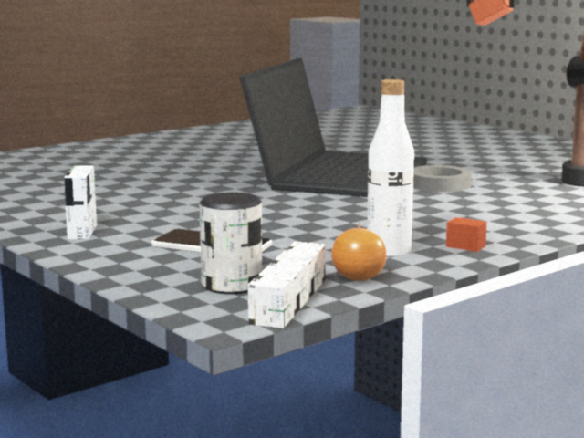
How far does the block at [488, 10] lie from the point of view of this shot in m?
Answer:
approx. 1.54 m
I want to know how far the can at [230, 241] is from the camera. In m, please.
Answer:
approx. 1.23 m
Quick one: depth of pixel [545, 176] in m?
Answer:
approx. 1.88 m
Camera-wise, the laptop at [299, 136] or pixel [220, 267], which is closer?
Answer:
pixel [220, 267]
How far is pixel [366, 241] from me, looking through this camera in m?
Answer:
approx. 1.27 m
